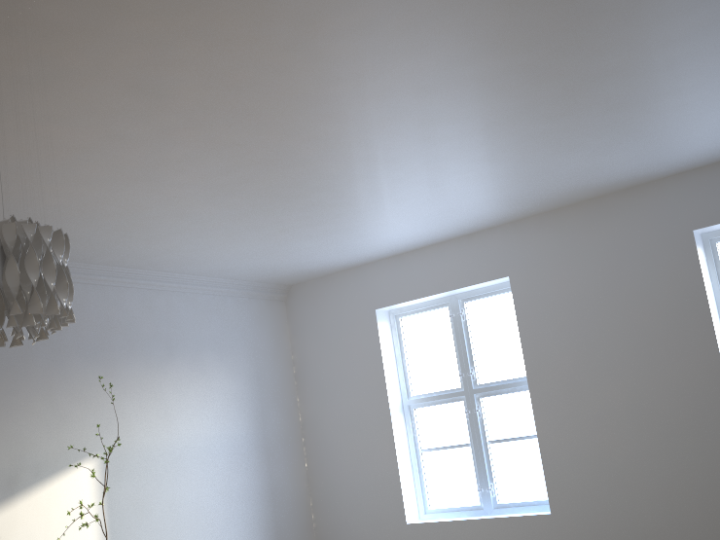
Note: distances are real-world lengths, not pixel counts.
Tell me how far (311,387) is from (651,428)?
284 centimetres

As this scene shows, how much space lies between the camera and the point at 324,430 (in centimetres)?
725

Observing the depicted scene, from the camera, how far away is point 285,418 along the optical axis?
23.8 feet

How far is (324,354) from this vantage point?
7.32 meters

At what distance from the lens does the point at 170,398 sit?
20.6 ft

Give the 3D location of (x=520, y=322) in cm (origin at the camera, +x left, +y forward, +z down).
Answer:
(-116, 632, 38)

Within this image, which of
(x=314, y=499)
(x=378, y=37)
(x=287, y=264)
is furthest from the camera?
(x=314, y=499)

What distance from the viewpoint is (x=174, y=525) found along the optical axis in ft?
19.7

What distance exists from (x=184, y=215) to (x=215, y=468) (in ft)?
7.57

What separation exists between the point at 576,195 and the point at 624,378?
1.28m

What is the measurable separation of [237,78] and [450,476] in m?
4.35

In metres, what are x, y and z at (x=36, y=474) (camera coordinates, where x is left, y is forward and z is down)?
(2.00, 5.23, 1.27)

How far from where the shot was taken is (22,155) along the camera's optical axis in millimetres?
3802

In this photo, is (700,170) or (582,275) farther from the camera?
(582,275)

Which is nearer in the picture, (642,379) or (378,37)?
(378,37)

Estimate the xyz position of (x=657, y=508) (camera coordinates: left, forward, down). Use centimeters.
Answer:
(-193, 566, 155)

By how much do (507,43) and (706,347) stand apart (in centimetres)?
301

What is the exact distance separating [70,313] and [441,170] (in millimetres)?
2930

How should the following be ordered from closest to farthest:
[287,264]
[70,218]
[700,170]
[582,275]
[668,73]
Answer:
[668,73], [70,218], [700,170], [582,275], [287,264]

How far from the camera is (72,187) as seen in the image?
4302 millimetres

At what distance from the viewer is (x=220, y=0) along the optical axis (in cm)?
280

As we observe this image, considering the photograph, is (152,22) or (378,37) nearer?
(152,22)

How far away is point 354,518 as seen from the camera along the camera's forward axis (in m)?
7.00
